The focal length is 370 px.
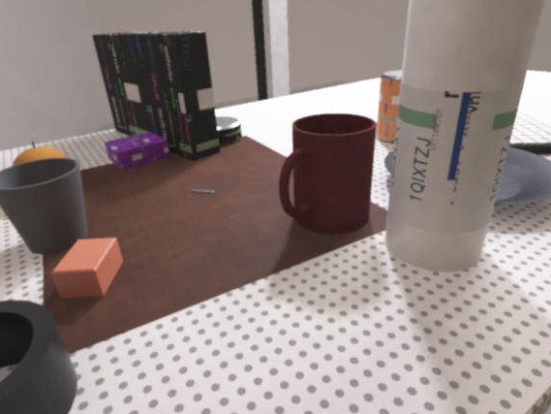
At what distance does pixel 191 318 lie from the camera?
295 millimetres

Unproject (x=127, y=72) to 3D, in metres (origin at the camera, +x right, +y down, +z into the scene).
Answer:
(-0.267, -0.242, 0.667)

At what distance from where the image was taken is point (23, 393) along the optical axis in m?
0.193

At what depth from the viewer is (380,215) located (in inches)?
16.73

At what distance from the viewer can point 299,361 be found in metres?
0.255

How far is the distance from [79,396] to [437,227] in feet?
0.956

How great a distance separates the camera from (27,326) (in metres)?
0.240

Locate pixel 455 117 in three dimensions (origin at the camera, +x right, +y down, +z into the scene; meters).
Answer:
(0.130, -0.065, 0.272)

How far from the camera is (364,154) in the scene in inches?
14.28

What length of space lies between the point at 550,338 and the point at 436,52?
8.44 inches

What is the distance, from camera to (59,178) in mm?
355

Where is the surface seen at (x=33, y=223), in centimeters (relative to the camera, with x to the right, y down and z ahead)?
(-23.7, 1.6, 36.1)

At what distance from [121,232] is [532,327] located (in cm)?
39.2

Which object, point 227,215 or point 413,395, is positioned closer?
point 413,395

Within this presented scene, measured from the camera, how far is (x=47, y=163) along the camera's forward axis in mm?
410

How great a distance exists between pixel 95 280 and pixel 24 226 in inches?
4.55

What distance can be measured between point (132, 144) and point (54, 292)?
0.329 meters

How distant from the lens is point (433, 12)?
0.255m

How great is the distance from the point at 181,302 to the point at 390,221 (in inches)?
8.00
